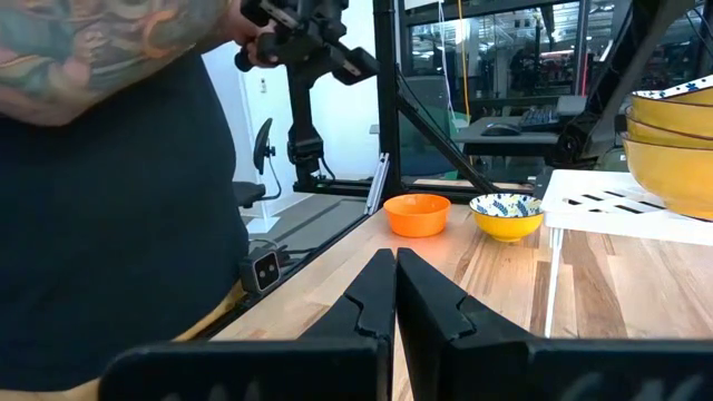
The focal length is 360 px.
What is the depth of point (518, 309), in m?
0.411
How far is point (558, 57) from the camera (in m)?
3.064
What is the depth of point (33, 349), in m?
0.313
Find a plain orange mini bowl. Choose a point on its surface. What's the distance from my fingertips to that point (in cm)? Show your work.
Where the fingertips would meet: pixel (398, 263), depth ≈ 10.9 cm
Plain orange mini bowl: pixel (414, 217), depth ≈ 61.0 cm
Forward = object depth - fingertip depth = 61.0 - 10.9 = 50.1 cm
Right of the fingertips ≈ 7.6 cm
Down from the fingertips ≈ 0.9 cm
Total distance = sqrt(forward^2 + right^2 + down^2) = sqrt(50.1^2 + 7.6^2 + 0.9^2) = 50.7 cm
